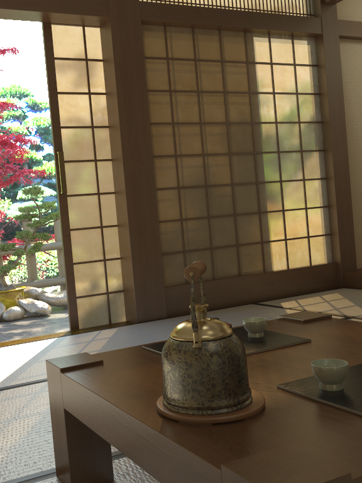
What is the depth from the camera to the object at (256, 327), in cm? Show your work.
Opposite edges: (243, 324), (266, 324)
Actual span parallel to the image plane ≈ 7.3 cm
Span in pixels = 266 − 243 = 23 px
Focal length ≈ 560 px
Depth = focal length × actual span / span in pixels = 560 × 7.3 / 23 = 177.7 cm
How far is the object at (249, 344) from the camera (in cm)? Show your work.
Opposite edges: (154, 342), (307, 342)
Actual span parallel to the image plane ≈ 45.7 cm
Span in pixels = 307 − 154 = 153 px
Depth = focal length × actual span / span in pixels = 560 × 45.7 / 153 = 167.3 cm
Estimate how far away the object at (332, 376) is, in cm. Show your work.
Opposite edges: (311, 368), (348, 368)
Actual span parallel to the image plane ≈ 7.8 cm
Span in pixels = 348 − 311 = 37 px
Depth = focal length × actual span / span in pixels = 560 × 7.8 / 37 = 118.1 cm
